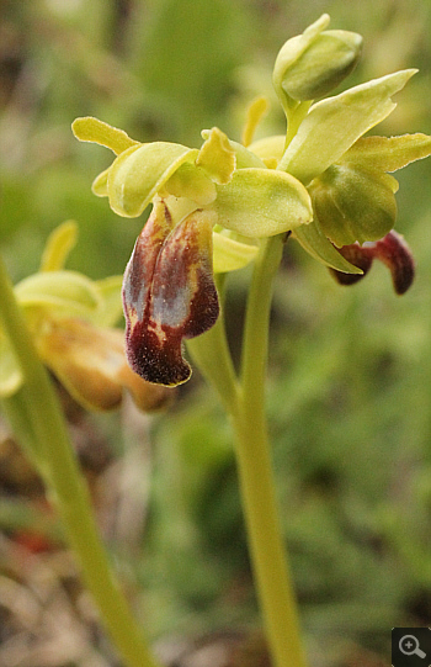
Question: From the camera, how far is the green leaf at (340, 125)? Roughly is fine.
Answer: approx. 0.10 metres

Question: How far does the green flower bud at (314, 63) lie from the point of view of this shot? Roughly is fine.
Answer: approx. 0.10 metres

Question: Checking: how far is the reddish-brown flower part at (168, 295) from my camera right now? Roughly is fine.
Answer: approx. 0.10 metres

